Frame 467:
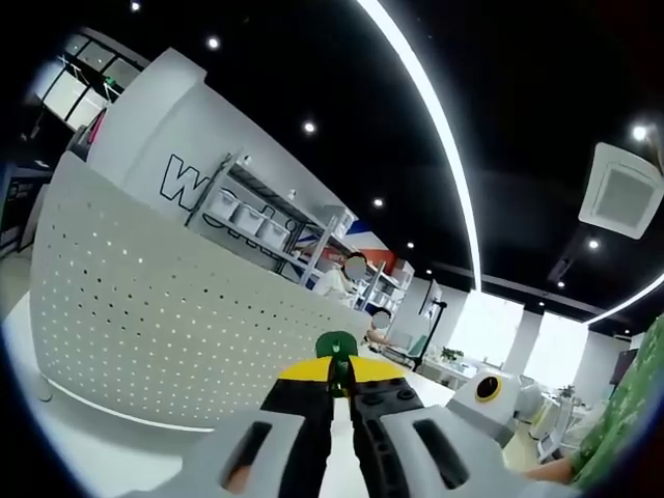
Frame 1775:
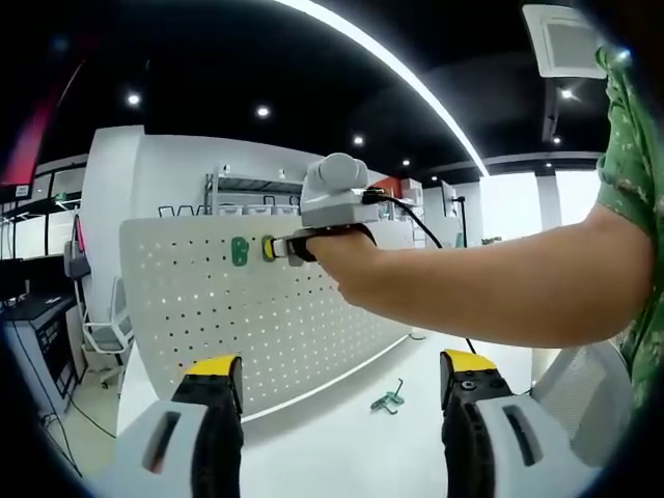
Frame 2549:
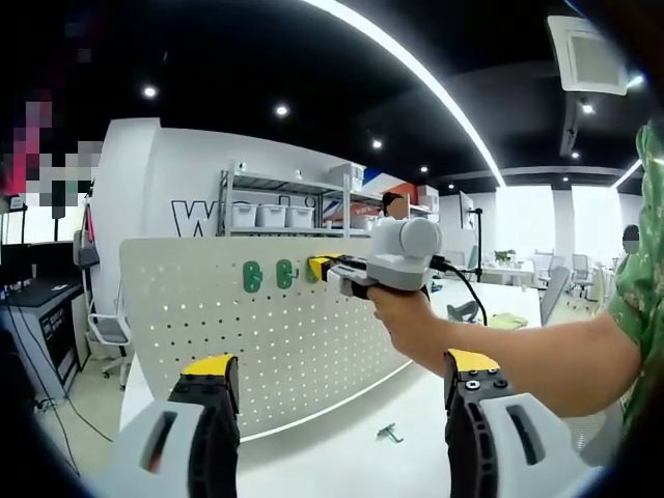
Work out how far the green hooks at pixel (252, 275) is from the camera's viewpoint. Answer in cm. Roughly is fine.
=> 29 cm
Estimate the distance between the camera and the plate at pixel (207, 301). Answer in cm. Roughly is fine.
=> 25 cm
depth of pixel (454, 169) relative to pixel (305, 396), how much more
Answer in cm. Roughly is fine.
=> 409 cm
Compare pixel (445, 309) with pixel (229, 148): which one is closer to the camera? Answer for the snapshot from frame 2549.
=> Pixel (445, 309)
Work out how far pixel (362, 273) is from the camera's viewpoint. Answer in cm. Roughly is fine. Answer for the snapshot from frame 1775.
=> 18 cm
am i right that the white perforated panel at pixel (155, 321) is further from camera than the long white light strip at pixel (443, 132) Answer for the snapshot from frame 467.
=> Nope
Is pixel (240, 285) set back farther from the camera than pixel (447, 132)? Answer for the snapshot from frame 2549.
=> Nope
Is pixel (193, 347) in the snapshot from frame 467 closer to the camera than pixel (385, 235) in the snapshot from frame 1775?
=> Yep
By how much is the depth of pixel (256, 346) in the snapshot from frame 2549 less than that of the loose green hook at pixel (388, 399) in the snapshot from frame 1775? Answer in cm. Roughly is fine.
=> 7 cm
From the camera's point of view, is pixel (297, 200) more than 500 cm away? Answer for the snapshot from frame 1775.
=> Nope
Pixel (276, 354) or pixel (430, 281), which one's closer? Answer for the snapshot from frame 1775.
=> Pixel (430, 281)
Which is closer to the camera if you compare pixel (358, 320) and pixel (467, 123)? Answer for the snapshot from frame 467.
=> Pixel (358, 320)
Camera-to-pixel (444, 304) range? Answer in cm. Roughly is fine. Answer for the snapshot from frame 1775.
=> 14 cm
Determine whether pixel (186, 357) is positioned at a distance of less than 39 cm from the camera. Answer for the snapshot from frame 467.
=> Yep
